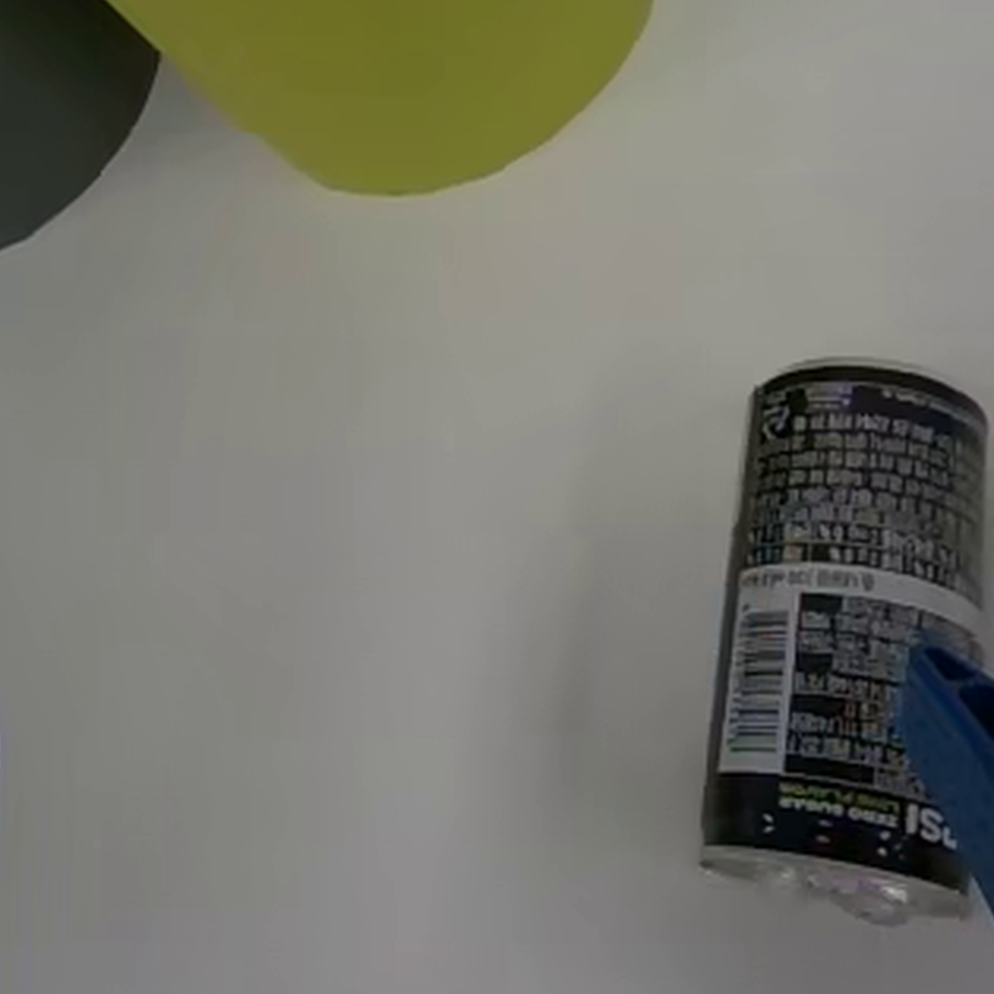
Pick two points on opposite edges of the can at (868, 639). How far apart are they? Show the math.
Physical size ≈ 4.9 cm
Edge pixels: (725, 631), (980, 646)
Size in the image = √((980 − 725)² + (646 − 631)²) = 255 px
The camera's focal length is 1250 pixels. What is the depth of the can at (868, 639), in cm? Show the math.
Distance = focal length × physical size ÷ size in the image = 1250 × 4.9 ÷ 255 = 24.0 cm
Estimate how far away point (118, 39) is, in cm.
48.8
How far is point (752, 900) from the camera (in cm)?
26.9
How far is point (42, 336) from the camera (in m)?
0.461
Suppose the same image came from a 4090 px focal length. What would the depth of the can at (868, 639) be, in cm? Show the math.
Distance = focal length × physical size ÷ size in the image = 4090 × 4.9 ÷ 255 = 78.6 cm
